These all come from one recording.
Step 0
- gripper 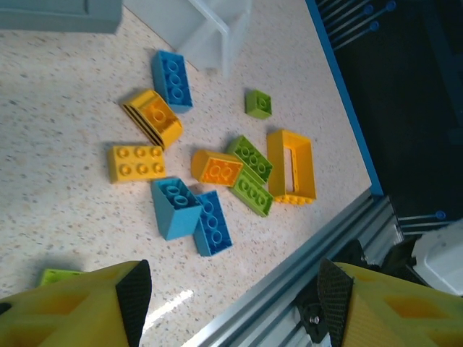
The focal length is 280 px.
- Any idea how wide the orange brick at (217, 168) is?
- roughly 3.7 cm
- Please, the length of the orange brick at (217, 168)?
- roughly 5.6 cm
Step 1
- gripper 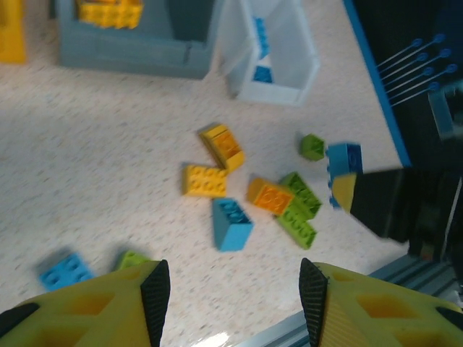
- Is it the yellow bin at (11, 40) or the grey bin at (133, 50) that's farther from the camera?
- the grey bin
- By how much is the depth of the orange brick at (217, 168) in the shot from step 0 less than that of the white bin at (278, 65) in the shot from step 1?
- 14.1 cm
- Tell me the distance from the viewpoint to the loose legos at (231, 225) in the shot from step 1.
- roughly 29.5 cm
